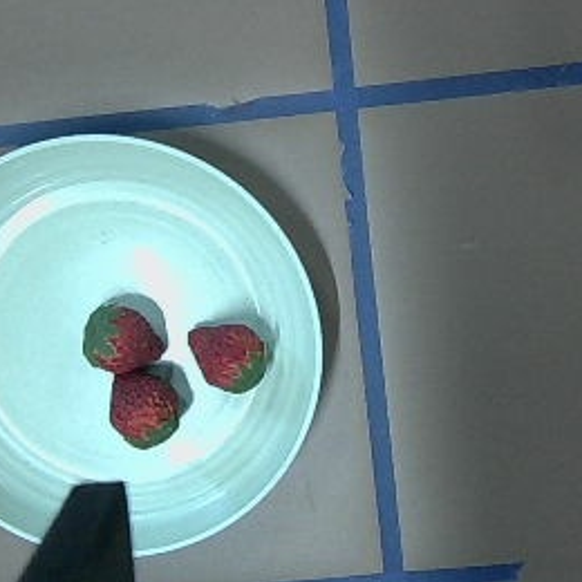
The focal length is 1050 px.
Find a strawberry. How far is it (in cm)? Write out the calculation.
Position in the image: (231, 357)
Opposite edges: (195, 359), (267, 359)
Size in pixels = 267 - 195 = 72 px
Actual size: about 3.2 cm
Distance from the camera = focal length * actual size / size in pixels = 1050 * 3.2 / 72 = 46.7 cm
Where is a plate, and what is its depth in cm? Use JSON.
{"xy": [77, 222], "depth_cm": 48.4}
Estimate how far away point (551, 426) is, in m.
0.50
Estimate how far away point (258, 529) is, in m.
0.51
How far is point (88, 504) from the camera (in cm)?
13.6
